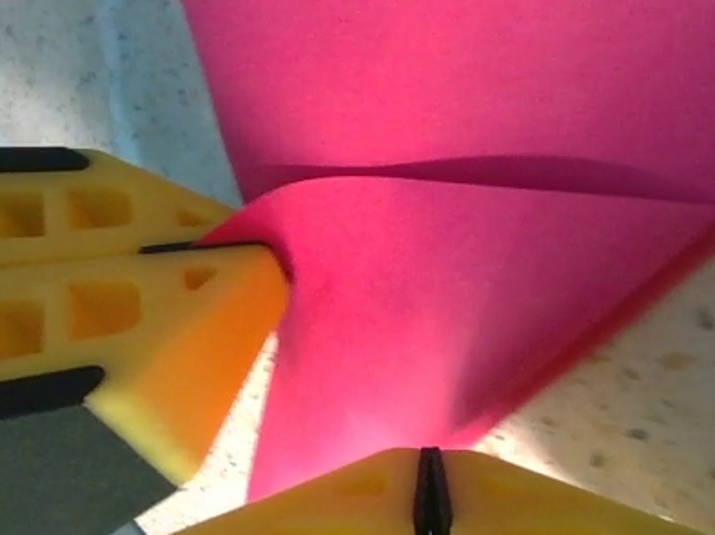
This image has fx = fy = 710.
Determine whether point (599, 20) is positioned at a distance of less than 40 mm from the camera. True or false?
False
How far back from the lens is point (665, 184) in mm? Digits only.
69
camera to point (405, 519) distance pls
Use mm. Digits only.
71
